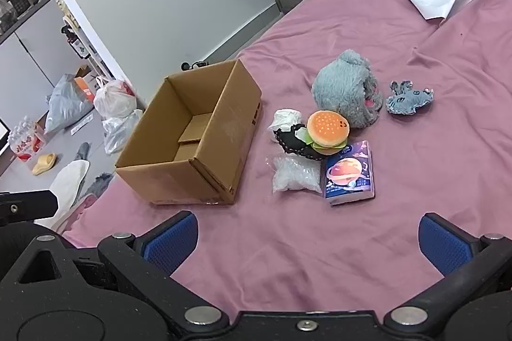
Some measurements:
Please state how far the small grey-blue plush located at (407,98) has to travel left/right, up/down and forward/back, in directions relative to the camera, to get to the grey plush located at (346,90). 8 cm left, 1 cm up, 1 cm back
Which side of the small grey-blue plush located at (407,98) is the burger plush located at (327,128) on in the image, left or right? Left
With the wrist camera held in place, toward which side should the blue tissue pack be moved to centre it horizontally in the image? Left
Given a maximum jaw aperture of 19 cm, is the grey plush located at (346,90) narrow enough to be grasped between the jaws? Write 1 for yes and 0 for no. 1
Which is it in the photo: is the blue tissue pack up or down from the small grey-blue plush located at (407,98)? Down
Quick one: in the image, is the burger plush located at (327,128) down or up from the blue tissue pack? Up
